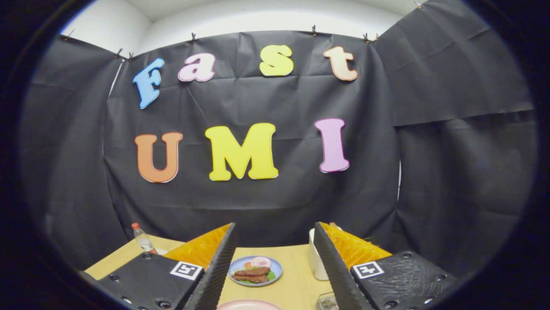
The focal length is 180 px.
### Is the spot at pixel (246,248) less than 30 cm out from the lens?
no

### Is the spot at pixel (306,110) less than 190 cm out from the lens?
yes

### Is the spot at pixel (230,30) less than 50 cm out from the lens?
no

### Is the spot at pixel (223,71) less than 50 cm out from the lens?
no

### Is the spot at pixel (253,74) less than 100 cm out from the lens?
yes

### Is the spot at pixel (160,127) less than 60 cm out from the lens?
no

